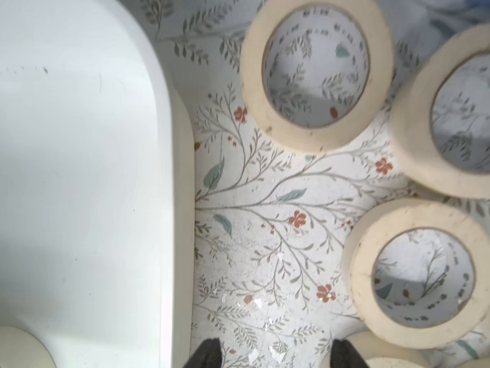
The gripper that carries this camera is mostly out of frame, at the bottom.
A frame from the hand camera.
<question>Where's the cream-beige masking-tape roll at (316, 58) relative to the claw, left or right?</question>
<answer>Right</answer>
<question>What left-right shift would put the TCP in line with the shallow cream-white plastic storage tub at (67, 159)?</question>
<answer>21.7 cm left</answer>
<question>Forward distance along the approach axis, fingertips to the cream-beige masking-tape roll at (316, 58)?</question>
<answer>Approx. 19.0 cm</answer>
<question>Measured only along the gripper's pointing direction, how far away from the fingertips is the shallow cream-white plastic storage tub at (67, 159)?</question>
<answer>Approx. 18.2 cm</answer>
